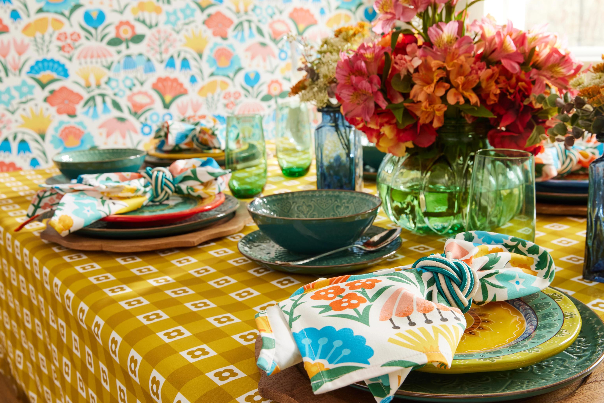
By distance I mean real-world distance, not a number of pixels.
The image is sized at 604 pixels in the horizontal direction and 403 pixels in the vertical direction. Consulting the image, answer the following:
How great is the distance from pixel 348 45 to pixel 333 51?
0.11ft

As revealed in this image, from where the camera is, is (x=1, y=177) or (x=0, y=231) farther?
(x=1, y=177)

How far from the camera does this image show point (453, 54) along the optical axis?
825 millimetres

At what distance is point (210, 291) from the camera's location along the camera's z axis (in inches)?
29.7

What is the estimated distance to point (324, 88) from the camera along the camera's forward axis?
116 cm

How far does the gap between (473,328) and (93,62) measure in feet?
10.00

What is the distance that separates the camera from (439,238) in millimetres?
966

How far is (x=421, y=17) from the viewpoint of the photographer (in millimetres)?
895

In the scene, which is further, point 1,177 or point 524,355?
point 1,177

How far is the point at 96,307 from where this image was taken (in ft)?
2.38

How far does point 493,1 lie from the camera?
3.40 meters

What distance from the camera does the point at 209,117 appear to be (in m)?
1.73

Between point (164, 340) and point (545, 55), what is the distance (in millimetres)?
701

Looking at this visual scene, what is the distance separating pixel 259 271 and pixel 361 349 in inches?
16.6

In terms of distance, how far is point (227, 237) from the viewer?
1021 millimetres

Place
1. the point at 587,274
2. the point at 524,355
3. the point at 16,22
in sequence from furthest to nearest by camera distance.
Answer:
the point at 16,22
the point at 587,274
the point at 524,355

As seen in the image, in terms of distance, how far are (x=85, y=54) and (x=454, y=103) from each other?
2.75m

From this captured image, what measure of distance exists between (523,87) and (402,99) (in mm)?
190

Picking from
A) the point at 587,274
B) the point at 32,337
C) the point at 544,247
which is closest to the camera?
the point at 587,274

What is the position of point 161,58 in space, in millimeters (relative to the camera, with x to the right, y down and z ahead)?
(-853, -866, 3326)

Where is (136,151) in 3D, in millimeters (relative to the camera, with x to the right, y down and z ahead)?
(-452, -135, 1492)

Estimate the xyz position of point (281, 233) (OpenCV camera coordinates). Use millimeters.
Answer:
(-30, 47, 804)

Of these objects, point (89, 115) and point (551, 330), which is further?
point (89, 115)
